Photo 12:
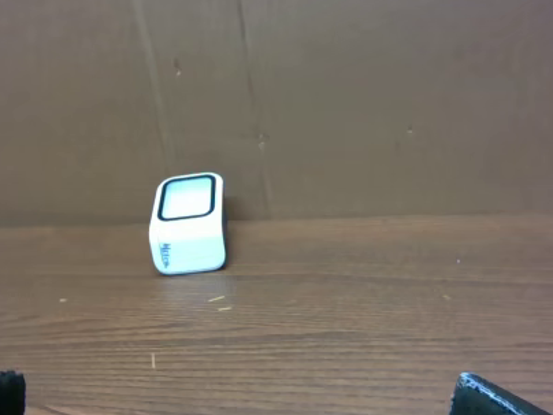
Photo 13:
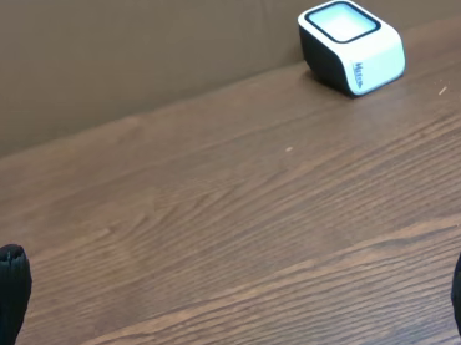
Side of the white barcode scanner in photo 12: left.
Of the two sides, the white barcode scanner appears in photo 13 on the right.
